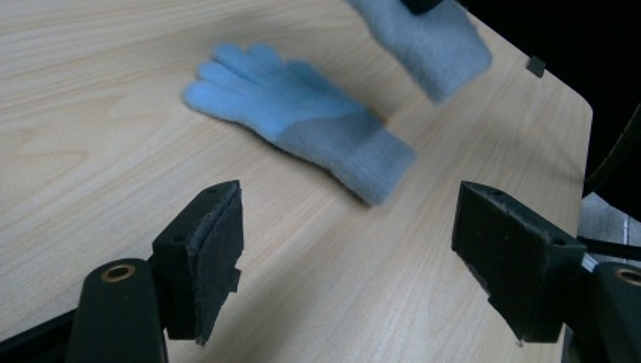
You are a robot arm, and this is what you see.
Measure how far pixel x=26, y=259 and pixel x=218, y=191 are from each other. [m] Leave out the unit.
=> 0.086
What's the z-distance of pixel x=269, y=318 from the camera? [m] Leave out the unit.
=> 0.133
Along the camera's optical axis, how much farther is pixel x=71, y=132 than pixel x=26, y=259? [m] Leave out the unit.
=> 0.031
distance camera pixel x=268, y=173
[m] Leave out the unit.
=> 0.171
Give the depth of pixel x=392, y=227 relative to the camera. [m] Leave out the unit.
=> 0.181
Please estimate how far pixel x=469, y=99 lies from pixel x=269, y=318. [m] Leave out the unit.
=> 0.256
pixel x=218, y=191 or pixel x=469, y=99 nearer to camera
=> pixel x=218, y=191
